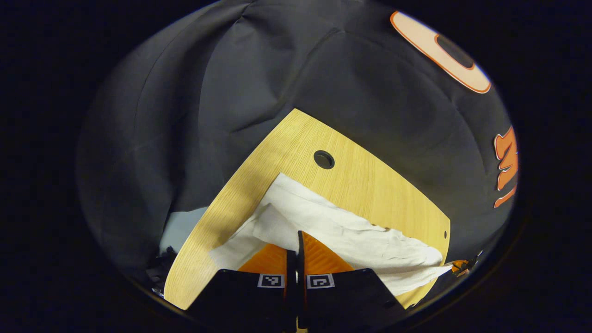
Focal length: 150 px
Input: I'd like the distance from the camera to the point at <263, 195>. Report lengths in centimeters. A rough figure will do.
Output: Approx. 21 cm.
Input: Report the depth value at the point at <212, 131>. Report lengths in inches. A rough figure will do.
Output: Approx. 10 in.
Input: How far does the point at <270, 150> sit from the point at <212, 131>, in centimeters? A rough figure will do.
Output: Approx. 14 cm.
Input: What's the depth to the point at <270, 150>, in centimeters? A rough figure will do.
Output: Approx. 26 cm.
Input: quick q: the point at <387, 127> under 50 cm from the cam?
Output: Yes.
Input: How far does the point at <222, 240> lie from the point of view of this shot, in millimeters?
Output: Approx. 155 mm.
